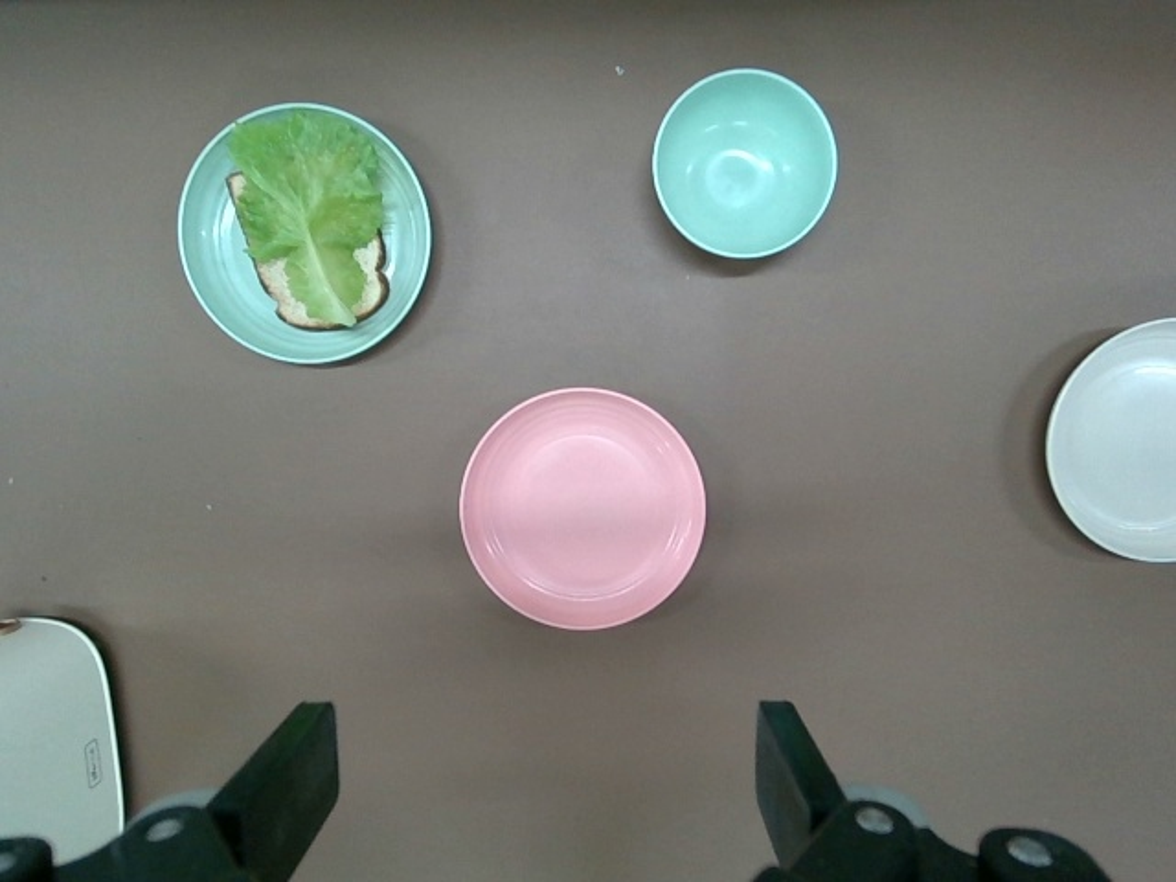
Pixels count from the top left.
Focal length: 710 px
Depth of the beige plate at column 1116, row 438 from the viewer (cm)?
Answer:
57.8 cm.
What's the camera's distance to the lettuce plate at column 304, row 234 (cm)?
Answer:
54.8 cm.
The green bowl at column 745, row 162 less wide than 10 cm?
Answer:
Nope.
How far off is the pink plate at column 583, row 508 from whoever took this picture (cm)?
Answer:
59.6 cm.
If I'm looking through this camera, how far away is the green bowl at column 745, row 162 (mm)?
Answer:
556 mm.
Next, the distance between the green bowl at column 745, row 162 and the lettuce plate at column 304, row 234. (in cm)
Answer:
34.8 cm.
